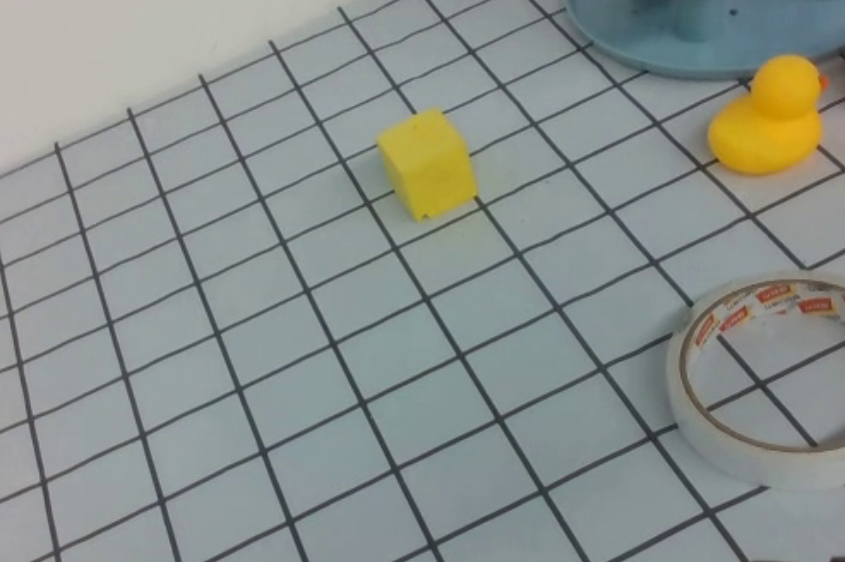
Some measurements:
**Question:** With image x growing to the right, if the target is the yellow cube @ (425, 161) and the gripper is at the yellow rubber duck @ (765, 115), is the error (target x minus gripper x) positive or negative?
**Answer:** Negative.

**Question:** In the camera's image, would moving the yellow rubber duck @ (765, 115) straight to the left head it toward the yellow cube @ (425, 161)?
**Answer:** Yes.

